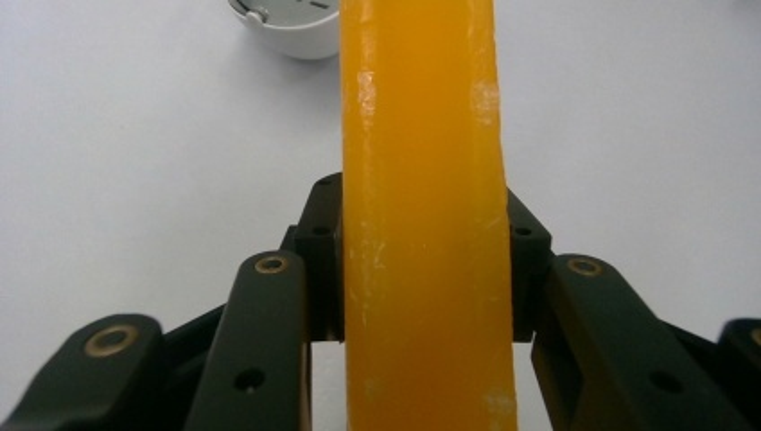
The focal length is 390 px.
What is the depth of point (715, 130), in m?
0.233
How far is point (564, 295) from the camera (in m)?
0.069
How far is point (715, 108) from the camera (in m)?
0.236
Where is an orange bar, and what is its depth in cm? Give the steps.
Position in the image: (426, 232)
Edge pixels: (346, 217), (505, 213)
Size in the image = sqrt((505 - 346)**2 + (217 - 213)**2) = 159 px
Real size ~ 3.2 cm
Depth = focal length * real size / size in the image = 390 * 3.2 / 159 = 7.8 cm
